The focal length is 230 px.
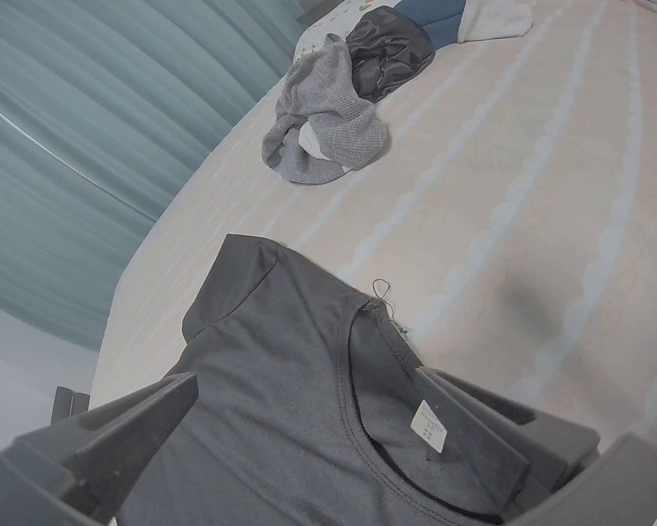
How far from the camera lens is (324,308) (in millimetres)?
180

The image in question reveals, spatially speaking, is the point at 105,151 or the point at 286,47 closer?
the point at 105,151

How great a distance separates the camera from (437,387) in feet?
0.260

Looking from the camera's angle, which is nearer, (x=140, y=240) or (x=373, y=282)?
(x=373, y=282)

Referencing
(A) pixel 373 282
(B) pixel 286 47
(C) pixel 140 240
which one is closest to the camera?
(A) pixel 373 282

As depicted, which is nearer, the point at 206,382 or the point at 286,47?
the point at 206,382

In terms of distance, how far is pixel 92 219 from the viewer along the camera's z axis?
104.4cm

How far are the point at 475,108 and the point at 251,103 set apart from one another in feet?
4.487

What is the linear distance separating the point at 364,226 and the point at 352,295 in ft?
0.230

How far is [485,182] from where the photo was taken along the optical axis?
168mm

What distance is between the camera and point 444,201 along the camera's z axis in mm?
183

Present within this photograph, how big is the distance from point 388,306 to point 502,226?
0.334 ft

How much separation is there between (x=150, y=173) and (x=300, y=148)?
134.5 centimetres

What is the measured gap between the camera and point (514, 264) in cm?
13.4

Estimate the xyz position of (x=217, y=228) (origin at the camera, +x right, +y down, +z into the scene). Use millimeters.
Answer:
(-219, -69, 426)

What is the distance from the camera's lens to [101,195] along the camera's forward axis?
1.002m

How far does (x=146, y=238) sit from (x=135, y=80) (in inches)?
34.97

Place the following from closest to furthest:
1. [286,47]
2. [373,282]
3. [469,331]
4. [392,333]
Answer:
[469,331], [392,333], [373,282], [286,47]

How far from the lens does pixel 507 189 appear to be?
0.155 m

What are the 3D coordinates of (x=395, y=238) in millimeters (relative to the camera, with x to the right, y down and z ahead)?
(57, -20, 194)

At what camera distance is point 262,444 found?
0.523ft

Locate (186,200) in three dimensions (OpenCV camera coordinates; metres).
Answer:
(-0.536, -0.238, 0.771)

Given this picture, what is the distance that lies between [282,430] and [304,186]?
0.920 ft
